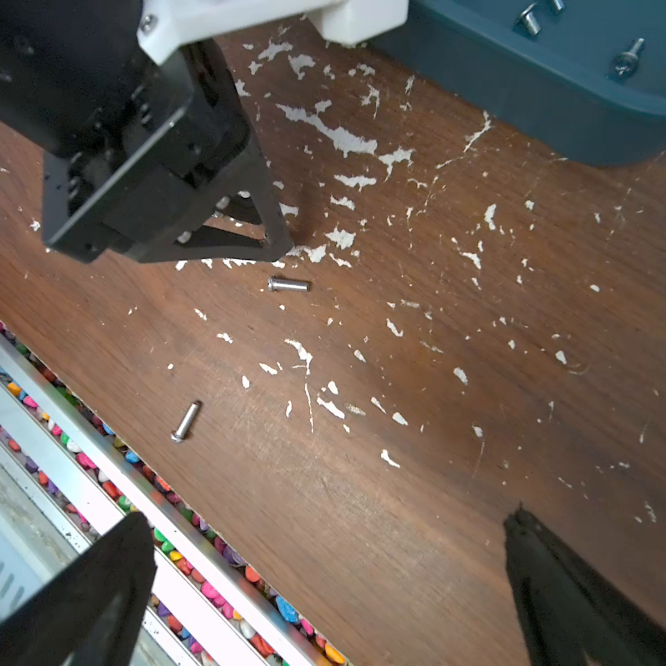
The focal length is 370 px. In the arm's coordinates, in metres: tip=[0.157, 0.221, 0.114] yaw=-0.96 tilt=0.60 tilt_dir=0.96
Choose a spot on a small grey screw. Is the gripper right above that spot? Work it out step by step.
Small grey screw: pixel (530, 24)
Spot straight below the gripper: (373, 445)
Offset right in the picture ≈ 0.084 m
Offset up in the picture ≈ 0.204 m
Picture right, in the arm's axes = (cos(yaw), sin(yaw)) = (cos(-0.96), sin(-0.96)) = (0.574, -0.819)
Picture up, in the arm's axes = (-sin(yaw), cos(yaw)) = (0.819, 0.574)
Move = offset right × picture right + offset up × picture up = 0.084 × (0.574, -0.819) + 0.204 × (0.819, 0.574) = (0.215, 0.048) m
New position = tip + move = (0.157, 0.221) + (0.215, 0.048) = (0.372, 0.269) m
Distance to move = √(0.215² + 0.048²) = 0.220 m
Lined up (within 0.02 m)? 0.220 ≥ 0.02, so no
